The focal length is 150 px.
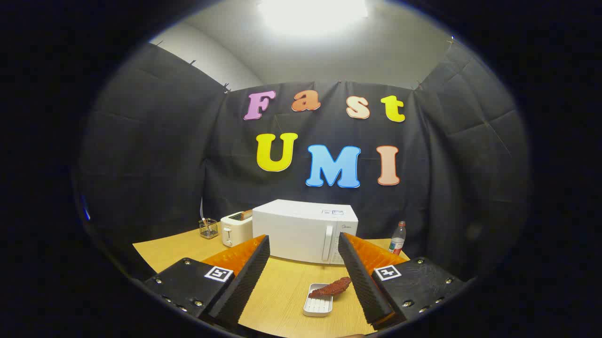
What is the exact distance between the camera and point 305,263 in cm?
53.0

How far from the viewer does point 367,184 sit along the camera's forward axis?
0.932 m

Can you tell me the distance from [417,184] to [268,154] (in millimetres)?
1062

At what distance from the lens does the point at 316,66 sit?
6.085 ft

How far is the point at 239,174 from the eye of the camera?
1058 mm

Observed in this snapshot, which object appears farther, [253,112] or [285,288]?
[253,112]

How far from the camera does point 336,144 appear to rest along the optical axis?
99.9 cm

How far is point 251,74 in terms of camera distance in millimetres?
2024

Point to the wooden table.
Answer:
(282,291)

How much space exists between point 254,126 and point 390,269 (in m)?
1.250

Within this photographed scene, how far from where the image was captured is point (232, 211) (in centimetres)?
103.0

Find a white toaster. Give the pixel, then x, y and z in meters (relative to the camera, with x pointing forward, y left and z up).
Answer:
[235, 227], at (0.570, 0.302, -0.257)

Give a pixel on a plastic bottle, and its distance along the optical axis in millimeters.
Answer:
(397,238), 487 millimeters

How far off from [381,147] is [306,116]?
1.946ft

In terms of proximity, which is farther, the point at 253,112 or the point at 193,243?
the point at 253,112

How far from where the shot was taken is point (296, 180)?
1.011 metres

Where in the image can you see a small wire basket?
(209, 227)

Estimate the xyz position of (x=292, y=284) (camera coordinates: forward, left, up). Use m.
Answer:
(0.381, 0.045, -0.414)

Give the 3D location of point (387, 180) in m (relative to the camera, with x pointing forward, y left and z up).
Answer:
(0.910, -0.527, -0.040)

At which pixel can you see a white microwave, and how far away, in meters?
(304, 231), 0.518 meters

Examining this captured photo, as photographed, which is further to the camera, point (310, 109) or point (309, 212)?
point (310, 109)

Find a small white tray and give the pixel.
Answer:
[318, 303]

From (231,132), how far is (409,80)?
105.33 inches
